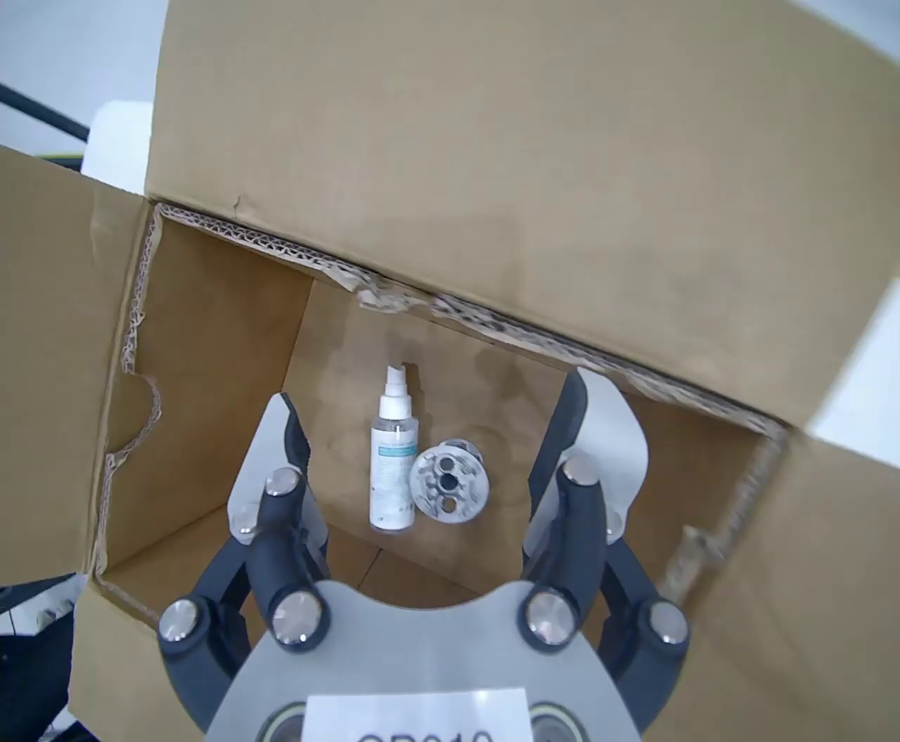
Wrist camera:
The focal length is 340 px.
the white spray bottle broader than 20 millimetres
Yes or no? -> Yes
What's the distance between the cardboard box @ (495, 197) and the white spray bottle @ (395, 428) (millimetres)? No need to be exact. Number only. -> 193
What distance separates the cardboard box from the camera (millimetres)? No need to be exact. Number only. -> 121
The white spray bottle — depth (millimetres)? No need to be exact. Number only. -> 270
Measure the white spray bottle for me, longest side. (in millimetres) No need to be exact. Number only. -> 131
